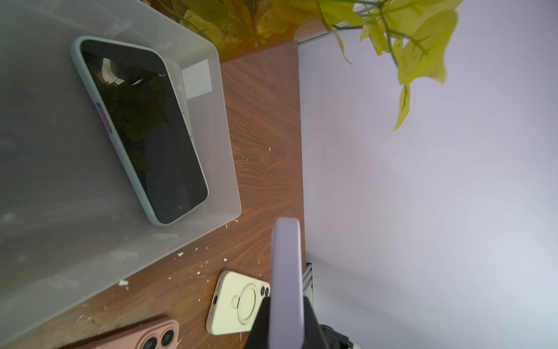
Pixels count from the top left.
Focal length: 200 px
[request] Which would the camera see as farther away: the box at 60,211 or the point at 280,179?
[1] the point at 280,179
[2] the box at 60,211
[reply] [1] the point at 280,179
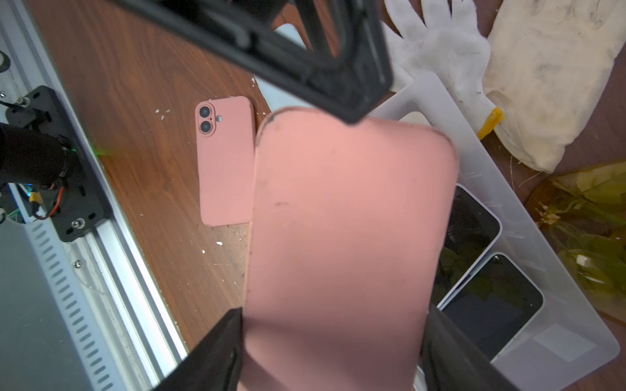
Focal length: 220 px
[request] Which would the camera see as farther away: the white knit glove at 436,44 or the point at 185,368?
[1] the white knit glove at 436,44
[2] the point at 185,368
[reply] [1] the white knit glove at 436,44
